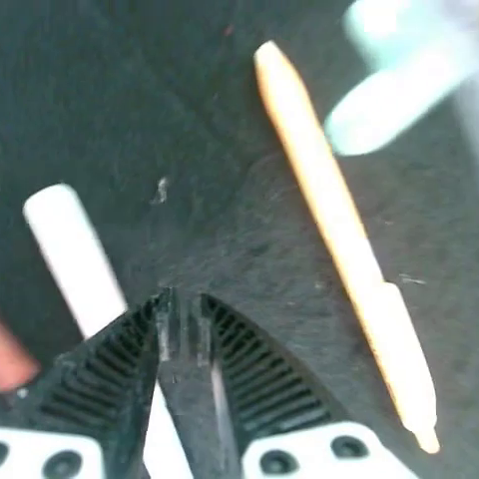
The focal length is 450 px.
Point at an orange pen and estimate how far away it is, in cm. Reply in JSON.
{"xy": [345, 230], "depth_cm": 15.8}
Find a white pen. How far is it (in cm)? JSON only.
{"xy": [75, 260], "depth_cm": 15.2}
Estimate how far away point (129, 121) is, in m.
0.150
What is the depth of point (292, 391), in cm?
9.4
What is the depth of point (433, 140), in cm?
16.3
